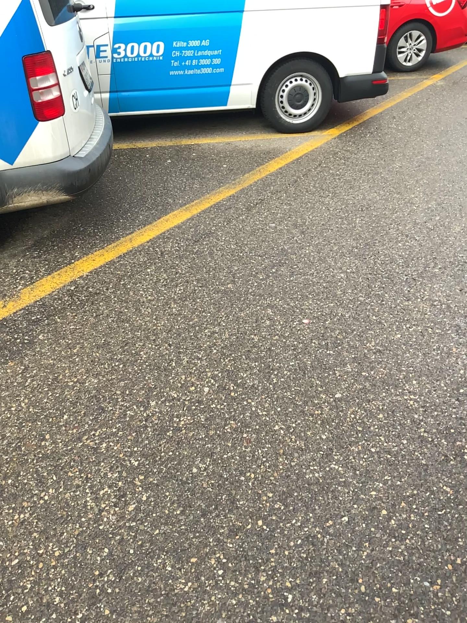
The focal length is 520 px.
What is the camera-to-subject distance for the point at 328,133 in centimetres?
496

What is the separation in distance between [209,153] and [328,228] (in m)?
1.72

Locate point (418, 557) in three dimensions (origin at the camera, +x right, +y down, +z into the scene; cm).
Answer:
(54, 73, 149)

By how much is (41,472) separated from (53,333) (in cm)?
81

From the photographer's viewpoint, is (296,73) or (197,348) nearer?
(197,348)

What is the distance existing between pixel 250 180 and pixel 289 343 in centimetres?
204

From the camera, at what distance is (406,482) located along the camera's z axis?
1699 mm

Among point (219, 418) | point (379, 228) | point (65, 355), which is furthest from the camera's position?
point (379, 228)

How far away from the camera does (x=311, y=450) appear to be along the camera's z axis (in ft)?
5.97

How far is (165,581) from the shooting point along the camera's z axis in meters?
1.44

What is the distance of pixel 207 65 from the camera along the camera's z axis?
4.51 meters

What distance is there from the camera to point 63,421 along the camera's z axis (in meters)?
1.96

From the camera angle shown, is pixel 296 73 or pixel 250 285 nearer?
pixel 250 285

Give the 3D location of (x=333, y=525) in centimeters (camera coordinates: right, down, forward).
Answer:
(31, 67, 157)

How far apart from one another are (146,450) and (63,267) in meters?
1.47

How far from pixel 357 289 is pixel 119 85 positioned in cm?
304

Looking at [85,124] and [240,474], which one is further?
[85,124]

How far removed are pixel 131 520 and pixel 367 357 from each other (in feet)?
3.87

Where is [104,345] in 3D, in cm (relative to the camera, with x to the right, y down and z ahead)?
(-58, 18, 234)

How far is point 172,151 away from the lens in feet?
15.2

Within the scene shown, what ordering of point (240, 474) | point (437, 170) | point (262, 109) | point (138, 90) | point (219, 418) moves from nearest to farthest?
point (240, 474)
point (219, 418)
point (437, 170)
point (138, 90)
point (262, 109)

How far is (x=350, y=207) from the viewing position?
11.7 ft

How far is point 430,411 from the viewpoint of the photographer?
195 centimetres
